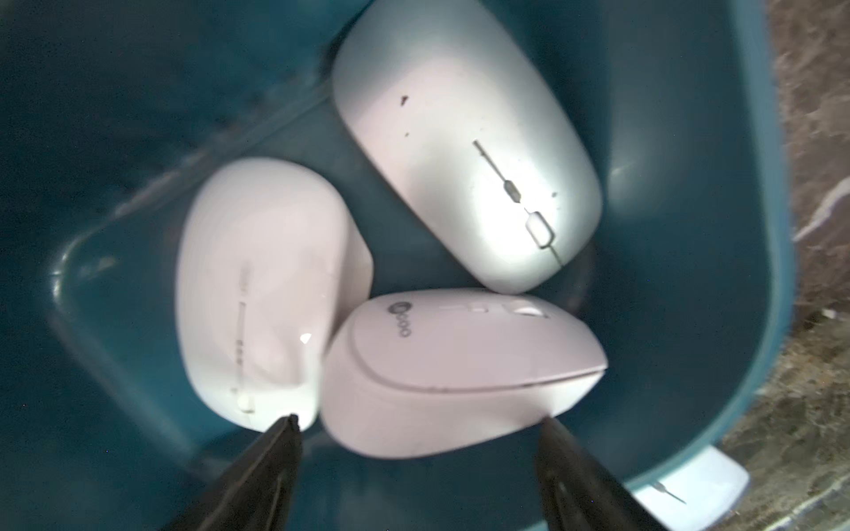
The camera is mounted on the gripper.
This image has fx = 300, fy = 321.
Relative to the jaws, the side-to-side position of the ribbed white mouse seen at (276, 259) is 2 inches to the left.
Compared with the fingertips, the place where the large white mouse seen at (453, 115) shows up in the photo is higher.
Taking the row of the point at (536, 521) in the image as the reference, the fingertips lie above it.
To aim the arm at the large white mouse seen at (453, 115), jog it 0 inches to the right and 3 inches up.
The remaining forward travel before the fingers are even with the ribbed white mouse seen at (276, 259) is 1 inch.
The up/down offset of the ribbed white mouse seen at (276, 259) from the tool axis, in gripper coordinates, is 2 inches up.
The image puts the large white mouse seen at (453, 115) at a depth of 4 inches.
